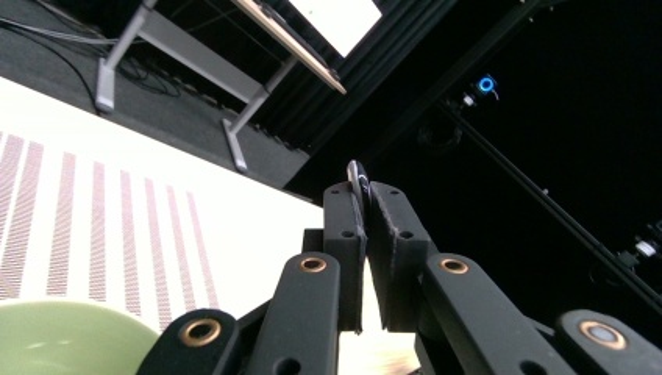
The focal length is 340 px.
Q1. Which has the larger depth value, the green bowl seen at (x=71, y=341) or the surface at (x=172, y=180)?
A1. surface at (x=172, y=180)

Q2. Give me the depth of the surface at (x=24, y=236). (in feet)
A2. 0.7

Q3. Which is the more faraway one, the surface at (x=551, y=225) or the surface at (x=205, y=52)?
A3. surface at (x=205, y=52)

